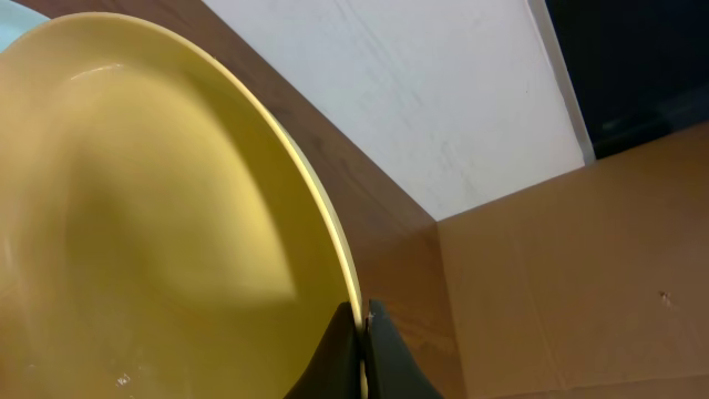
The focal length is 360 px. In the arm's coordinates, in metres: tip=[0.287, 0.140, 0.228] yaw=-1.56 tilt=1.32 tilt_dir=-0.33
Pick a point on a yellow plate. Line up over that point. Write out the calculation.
Yellow plate: pixel (178, 277)
Going straight down, the gripper lands at: (177, 378)
Offset right in the picture ≈ -0.020 m
Offset up in the picture ≈ 0.028 m
Picture right, in the arm's axes = (cos(yaw), sin(yaw)) = (cos(-1.56), sin(-1.56)) = (0.011, -1.000)
Picture up, in the arm's axes = (-sin(yaw), cos(yaw)) = (1.000, 0.011)
Move = offset right × picture right + offset up × picture up = -0.020 × (0.011, -1.000) + 0.028 × (1.000, 0.011) = (0.028, 0.020) m
Goal = tip + move = (0.287, 0.140) + (0.028, 0.020) = (0.315, 0.160) m
Length of the move = √(0.028² + 0.020²) = 0.034 m
Lined up before moving (within 0.02 m)? 0.034 ≥ 0.02, so no
